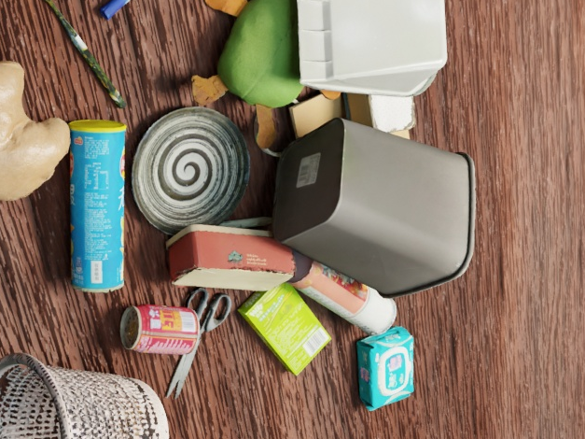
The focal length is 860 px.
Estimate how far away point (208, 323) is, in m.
1.250
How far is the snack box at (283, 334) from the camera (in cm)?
131.9
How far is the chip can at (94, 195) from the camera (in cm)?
108.8
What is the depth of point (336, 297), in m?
1.277
